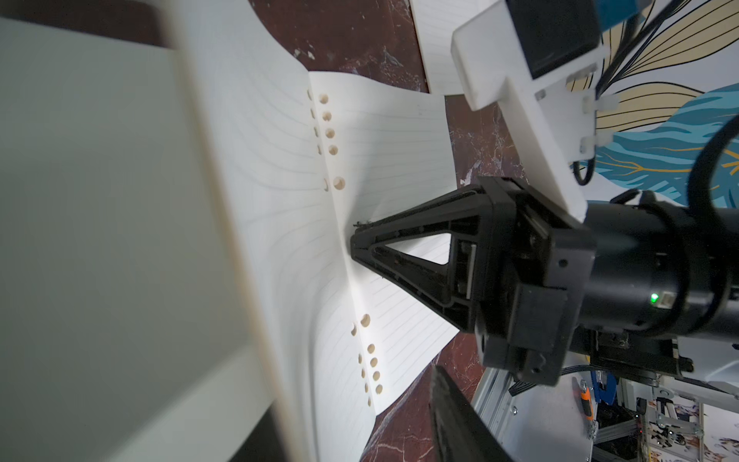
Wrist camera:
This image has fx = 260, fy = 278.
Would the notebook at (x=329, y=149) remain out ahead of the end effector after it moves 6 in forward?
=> no
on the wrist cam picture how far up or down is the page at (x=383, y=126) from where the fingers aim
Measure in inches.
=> up 2.6
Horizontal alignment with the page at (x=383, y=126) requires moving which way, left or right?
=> right
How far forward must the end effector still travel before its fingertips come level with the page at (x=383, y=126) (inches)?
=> 5.7
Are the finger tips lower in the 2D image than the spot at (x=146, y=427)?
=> no
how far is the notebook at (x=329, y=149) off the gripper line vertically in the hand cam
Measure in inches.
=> up 2.2
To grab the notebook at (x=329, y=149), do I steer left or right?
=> left
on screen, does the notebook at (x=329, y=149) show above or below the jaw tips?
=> above
